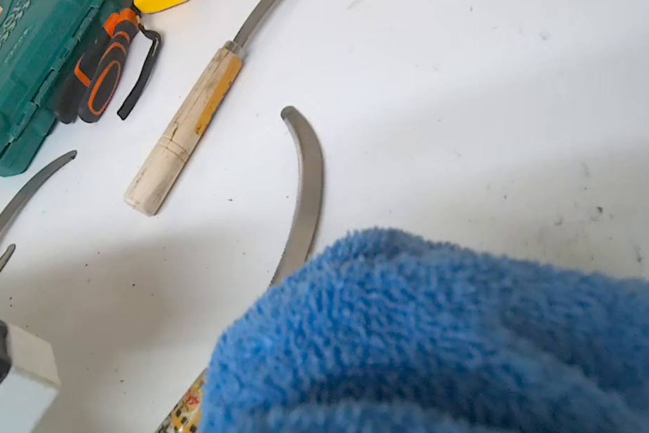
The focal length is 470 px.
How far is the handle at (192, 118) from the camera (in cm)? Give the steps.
Actual size ≈ 13.1 cm
Opposite edges: (136, 209), (234, 51)
Size in the image = sqrt((234 - 136)^2 + (209 - 51)^2) = 186 px
Distance = focal length * actual size / size in the image = 470 * 13.1 / 186 = 33.1 cm
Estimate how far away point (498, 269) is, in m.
0.071
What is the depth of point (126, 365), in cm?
29.2
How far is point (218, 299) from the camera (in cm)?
27.9
